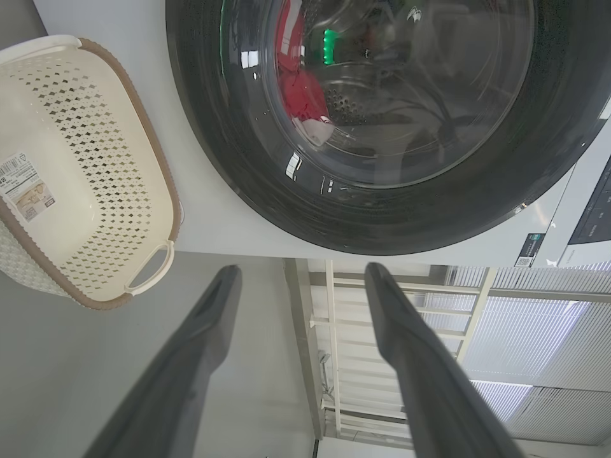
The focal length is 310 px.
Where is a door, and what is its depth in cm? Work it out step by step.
Location: (200, 95)
Edge pixels: (191, 127), (606, 127)
Apparent size = 606 - 191 = 415 px
Physical size ≈ 48.1 cm
Depth = focal length * physical size / apparent size = 310 * 48.1 / 415 = 35.9 cm
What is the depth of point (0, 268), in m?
0.37
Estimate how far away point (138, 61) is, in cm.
40.7
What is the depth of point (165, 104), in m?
0.44
